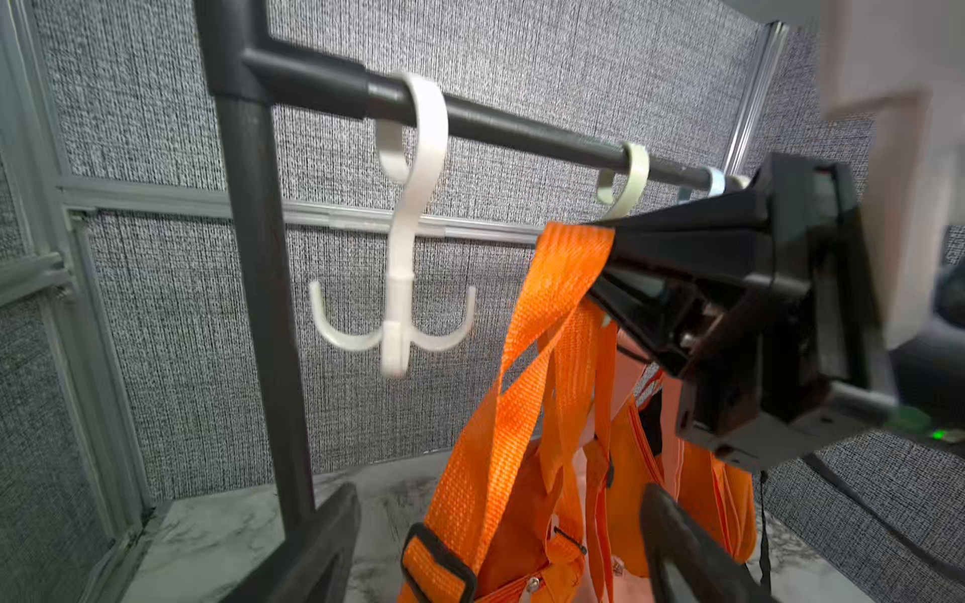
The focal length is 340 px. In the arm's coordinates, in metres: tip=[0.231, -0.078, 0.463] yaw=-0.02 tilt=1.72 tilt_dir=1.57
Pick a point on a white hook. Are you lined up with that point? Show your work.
White hook: at (427, 101)
Spot straight below the gripper: (486, 546)
Gap right in the image ~ -0.037 m
Gap up in the image ~ 0.062 m
Image right, in the arm's axes = (cos(yaw), sin(yaw)) = (cos(-0.02), sin(-0.02)) = (1.000, -0.020)
Image up, in the arm's axes = (-sin(yaw), cos(yaw)) = (0.020, 1.000)
Move = gap right * image right + gap up * image up = -0.037 * (1.000, -0.020) + 0.062 * (0.020, 1.000) = (-0.036, 0.063) m
Target = tip + move = (0.231, -0.078) + (-0.036, 0.063) = (0.195, -0.015) m
Length of the move = sqrt((-0.036)**2 + 0.063**2) = 0.073 m
Lined up (within 0.02 m)? 0.073 >= 0.02, so no
